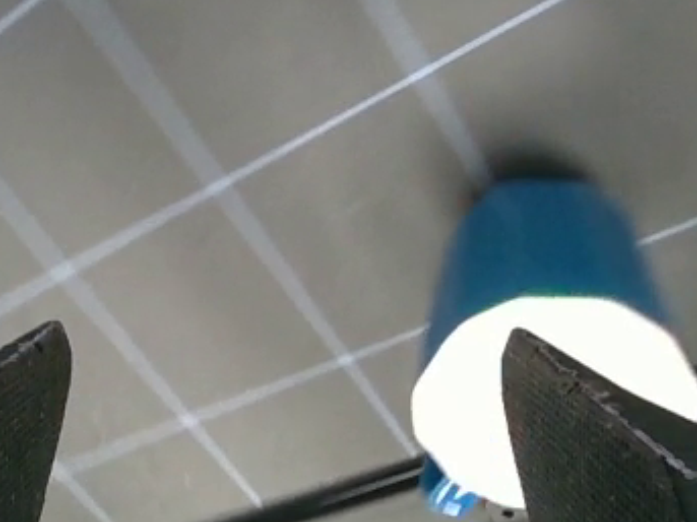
[INFO] pixel (181, 47) distance from viewpoint: 32.5 centimeters
[INFO] measured depth of pixel (187, 516): 48.3 centimeters
[INFO] depth reading for pixel (35, 102): 34.9 centimeters
[INFO] pixel (23, 419) camera depth: 12.2 centimeters
[INFO] pixel (187, 516) → pixel (181, 47) length: 29.3 centimeters
